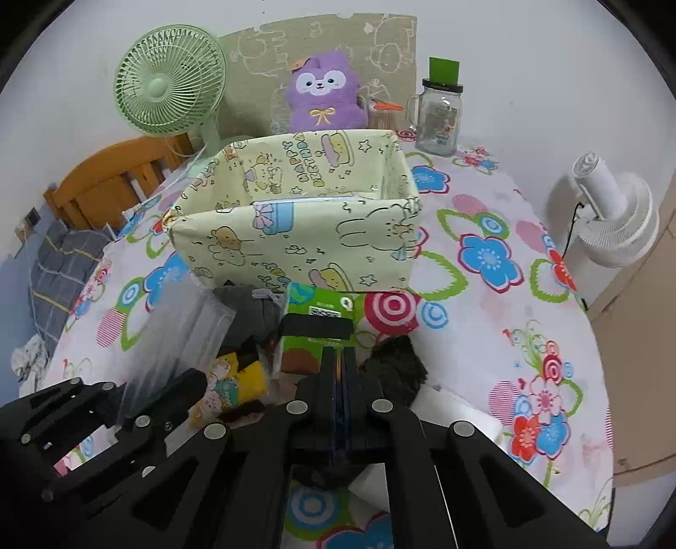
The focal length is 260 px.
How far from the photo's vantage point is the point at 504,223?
28.4cm

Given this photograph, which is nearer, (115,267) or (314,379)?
(314,379)

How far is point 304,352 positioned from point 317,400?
0.085 m

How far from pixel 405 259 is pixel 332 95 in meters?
0.366

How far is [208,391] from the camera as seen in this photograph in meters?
0.157

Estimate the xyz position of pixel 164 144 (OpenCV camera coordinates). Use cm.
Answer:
(-44.8, -37.7, 49.0)

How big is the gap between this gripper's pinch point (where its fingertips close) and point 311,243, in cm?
8.9

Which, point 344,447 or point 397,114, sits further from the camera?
point 397,114

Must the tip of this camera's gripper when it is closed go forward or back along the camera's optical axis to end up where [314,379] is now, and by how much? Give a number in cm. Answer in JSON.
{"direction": "back", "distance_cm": 3.1}

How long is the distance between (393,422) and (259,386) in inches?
4.40

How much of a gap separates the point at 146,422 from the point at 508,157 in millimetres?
762

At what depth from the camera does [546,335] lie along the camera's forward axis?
7.39 inches

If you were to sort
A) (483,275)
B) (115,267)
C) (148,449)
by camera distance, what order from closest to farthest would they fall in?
1. (148,449)
2. (483,275)
3. (115,267)

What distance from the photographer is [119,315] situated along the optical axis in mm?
242

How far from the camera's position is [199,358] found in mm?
123

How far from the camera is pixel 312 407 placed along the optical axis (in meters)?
0.080

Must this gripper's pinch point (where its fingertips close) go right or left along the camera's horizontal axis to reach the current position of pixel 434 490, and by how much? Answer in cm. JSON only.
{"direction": "right", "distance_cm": 2.1}

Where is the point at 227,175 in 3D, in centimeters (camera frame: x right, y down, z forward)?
(-12.4, -13.0, 25.7)

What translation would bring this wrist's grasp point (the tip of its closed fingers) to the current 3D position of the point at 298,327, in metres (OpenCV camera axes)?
(-0.027, -0.010, 0.048)

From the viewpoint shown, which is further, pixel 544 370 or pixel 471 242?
pixel 471 242

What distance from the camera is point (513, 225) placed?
28.1 cm

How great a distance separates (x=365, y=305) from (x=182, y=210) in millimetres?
181

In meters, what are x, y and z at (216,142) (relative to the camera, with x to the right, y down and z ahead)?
(-0.246, -0.302, 0.434)

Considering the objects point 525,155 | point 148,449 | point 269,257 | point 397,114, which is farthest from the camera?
point 525,155

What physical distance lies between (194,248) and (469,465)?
21.7 cm

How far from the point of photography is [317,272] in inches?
8.17

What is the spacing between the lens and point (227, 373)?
0.169 meters
